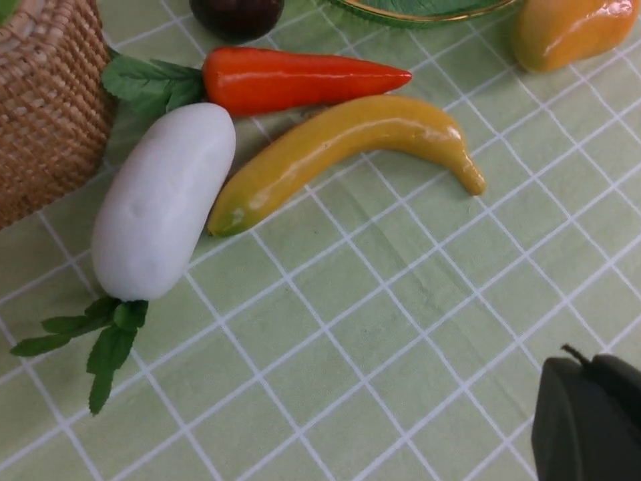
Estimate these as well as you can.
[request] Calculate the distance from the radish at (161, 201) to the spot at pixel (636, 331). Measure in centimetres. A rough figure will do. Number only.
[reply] 32
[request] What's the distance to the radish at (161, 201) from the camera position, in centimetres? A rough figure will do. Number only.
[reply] 32
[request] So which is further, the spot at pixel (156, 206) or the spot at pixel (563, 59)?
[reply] spot at pixel (563, 59)
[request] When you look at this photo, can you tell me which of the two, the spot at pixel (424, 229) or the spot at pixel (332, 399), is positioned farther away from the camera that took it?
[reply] spot at pixel (424, 229)
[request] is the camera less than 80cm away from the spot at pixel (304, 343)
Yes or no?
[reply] yes
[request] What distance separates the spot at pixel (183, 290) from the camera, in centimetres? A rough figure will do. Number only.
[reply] 36
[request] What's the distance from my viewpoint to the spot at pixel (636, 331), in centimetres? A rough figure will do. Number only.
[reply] 40
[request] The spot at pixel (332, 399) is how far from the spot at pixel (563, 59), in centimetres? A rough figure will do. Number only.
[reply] 29
